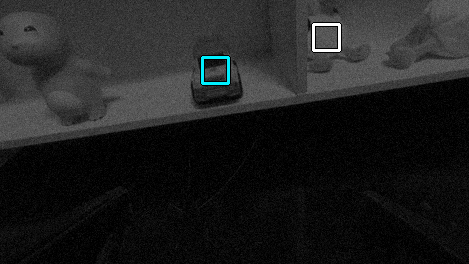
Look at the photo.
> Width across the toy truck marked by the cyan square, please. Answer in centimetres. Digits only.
5.6
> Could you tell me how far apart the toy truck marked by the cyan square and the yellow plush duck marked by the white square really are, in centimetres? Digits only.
16.5
